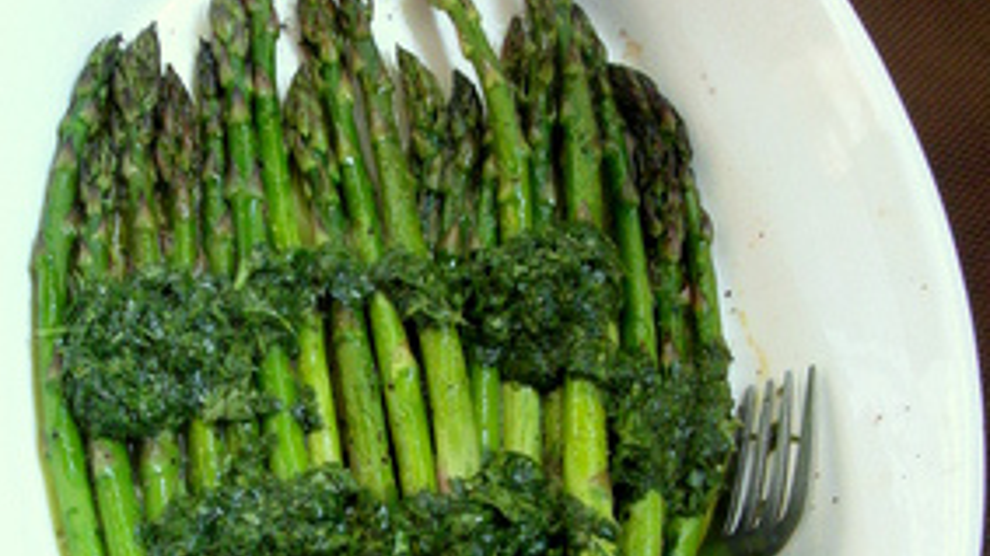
[INFO] the bunch of asparagus stalks near (376,372) depth (from camera): 43cm
[INFO] the silver fork tine near (778,452) distance to camera: 42cm
